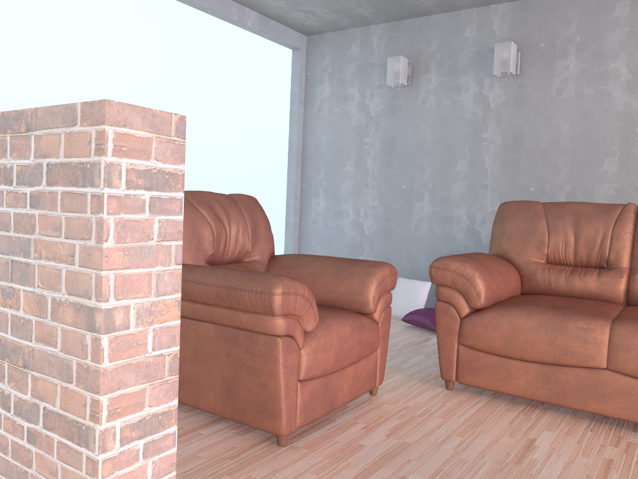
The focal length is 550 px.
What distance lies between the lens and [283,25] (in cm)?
493

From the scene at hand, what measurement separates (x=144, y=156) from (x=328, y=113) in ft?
13.6

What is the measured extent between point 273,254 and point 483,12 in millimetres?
2751

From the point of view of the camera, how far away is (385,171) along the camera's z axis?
479 centimetres

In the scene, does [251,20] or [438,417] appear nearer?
[438,417]

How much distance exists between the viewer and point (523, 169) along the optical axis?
4.14 metres

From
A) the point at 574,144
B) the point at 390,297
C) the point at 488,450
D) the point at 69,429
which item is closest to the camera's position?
the point at 69,429

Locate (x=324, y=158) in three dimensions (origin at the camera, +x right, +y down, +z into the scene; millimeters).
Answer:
(49, -757, 5147)

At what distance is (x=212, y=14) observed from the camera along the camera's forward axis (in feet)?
14.2

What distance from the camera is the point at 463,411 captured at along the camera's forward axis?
2425mm

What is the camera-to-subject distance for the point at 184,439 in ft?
6.64

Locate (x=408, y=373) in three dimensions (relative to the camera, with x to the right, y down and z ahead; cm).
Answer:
(48, 72, 295)

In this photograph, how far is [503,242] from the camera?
10.6ft

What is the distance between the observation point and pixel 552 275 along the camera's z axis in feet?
9.74

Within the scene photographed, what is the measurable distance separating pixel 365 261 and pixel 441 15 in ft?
9.12

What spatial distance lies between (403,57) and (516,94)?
0.96 meters

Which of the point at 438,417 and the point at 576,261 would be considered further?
the point at 576,261

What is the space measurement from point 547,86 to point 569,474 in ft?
9.83

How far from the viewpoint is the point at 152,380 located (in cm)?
118

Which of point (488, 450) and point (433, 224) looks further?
point (433, 224)

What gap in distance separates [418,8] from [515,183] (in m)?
1.58

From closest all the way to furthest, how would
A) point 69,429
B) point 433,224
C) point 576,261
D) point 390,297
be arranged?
point 69,429 < point 390,297 < point 576,261 < point 433,224

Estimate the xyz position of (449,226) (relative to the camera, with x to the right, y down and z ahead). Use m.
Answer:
(1.06, -0.11, 4.48)
